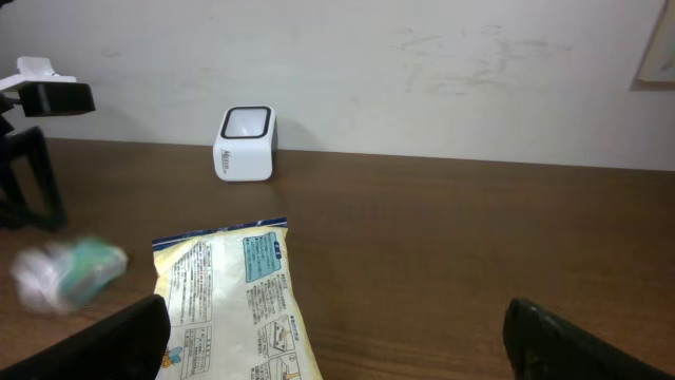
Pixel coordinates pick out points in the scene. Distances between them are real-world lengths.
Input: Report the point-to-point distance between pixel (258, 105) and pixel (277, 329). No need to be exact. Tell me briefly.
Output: Roughly 46 cm.
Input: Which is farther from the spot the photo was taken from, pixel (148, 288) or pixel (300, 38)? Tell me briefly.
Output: The farther one is pixel (300, 38).
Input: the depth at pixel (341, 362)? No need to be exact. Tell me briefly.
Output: About 27 cm from the camera.
